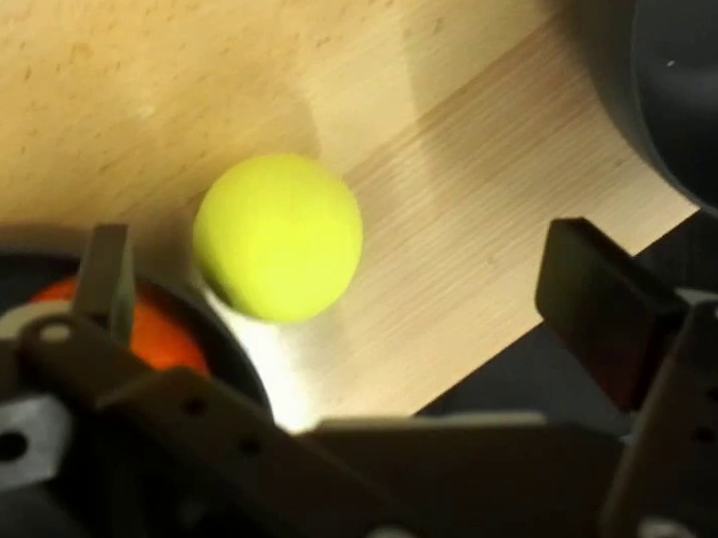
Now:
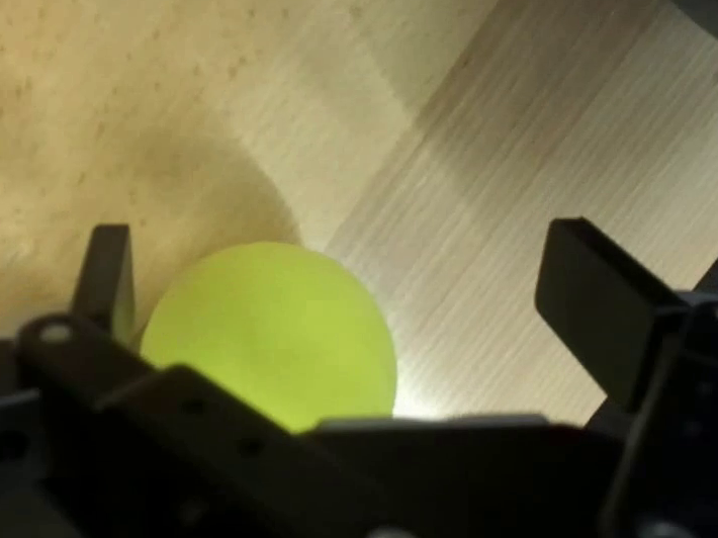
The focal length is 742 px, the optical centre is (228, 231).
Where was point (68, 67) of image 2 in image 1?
[223, 3]
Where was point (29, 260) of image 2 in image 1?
[148, 119]
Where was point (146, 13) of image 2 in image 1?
out of view
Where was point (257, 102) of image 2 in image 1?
[327, 69]
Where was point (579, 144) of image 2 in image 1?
[517, 174]
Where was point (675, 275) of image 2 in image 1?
hidden
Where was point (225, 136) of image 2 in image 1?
[299, 83]
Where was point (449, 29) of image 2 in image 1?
[460, 67]
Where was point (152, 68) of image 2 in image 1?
[272, 23]
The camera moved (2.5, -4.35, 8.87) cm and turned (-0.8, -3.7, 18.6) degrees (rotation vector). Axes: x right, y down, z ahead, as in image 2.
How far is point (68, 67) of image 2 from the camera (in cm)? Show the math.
Match in image 1: (223, 3)
Lens distortion: small
Without the rotation = (223, 3) rotated by (0.8, 3.7, -18.6) degrees = (196, -2)
Parallax in x = 196 - 68 = 128 px
Pixels from centre = 196 - 228 = -32 px
Depth = (focal length * move right - pixels from centre * move ahead) / parallax = (742 * 2.5 - (-32) * 8.87) / 128 = (1855 - (-283.84)) / 128 = 2138.84 / 128 = 16.7 cm
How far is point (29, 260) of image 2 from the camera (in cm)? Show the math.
Match in image 1: (148, 119)
Lens distortion: small
Without the rotation = (148, 119) rotated by (0.8, 3.7, -18.6) degrees = (162, 133)
Parallax in x = 162 - 29 = 133 px
Pixels from centre = 162 - 228 = -66 px
Depth = (focal length * move right - pixels from centre * move ahead) / parallax = (742 * 2.5 - (-66) * 8.87) / 133 = (1855 - (-585.42)) / 133 = 2440.42 / 133 = 18.3 cm
